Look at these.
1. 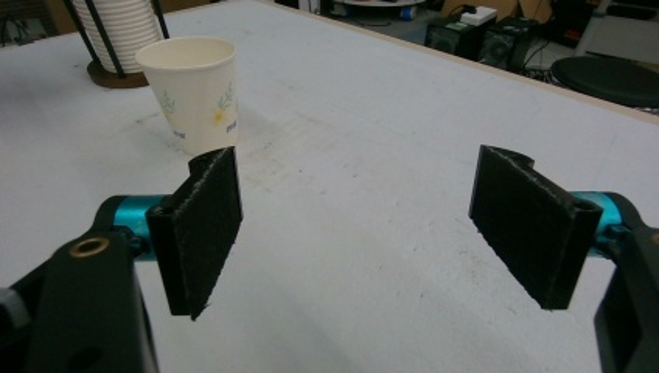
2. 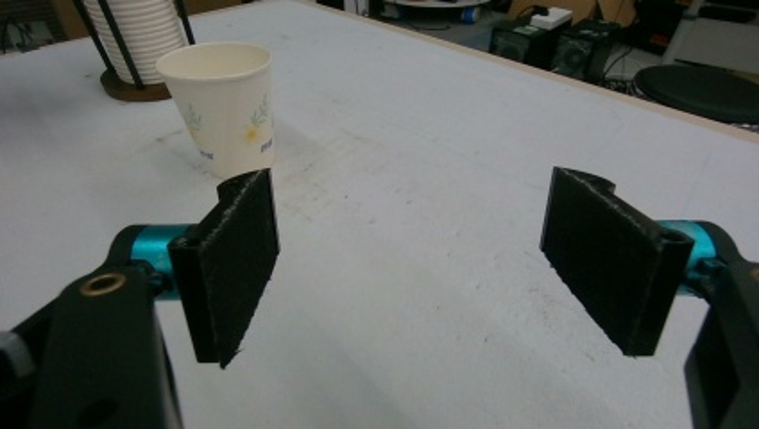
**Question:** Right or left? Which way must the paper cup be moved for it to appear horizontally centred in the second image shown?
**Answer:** right

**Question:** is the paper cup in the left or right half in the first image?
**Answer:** left

